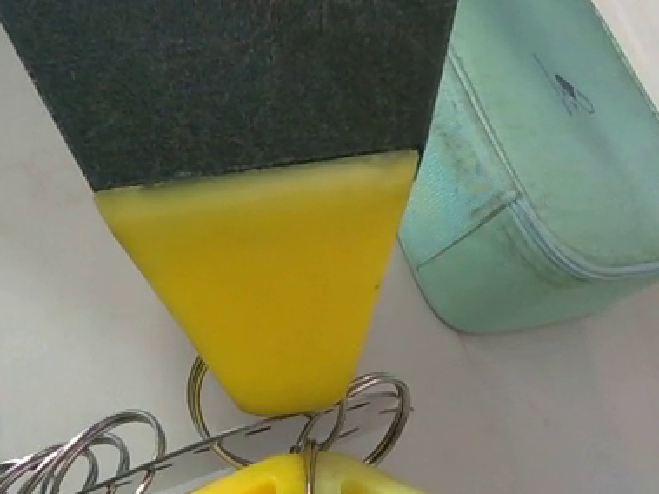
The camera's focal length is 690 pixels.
If the frame stays fixed, which way must the picture move to put the mint green case seen at (557, 199) in the centre, right or left?
left
Poking the mint green case seen at (557, 199) so it moves away from the image's vertical centre line: left or right side?
left
